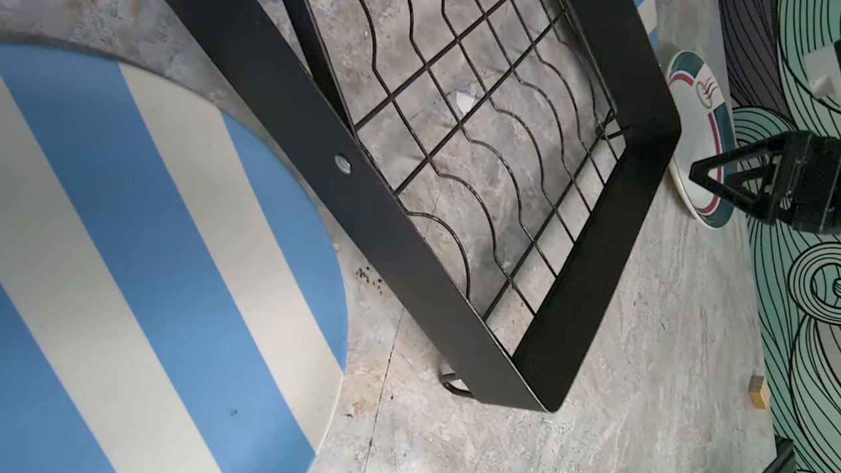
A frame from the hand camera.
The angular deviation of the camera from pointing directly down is 37 deg.
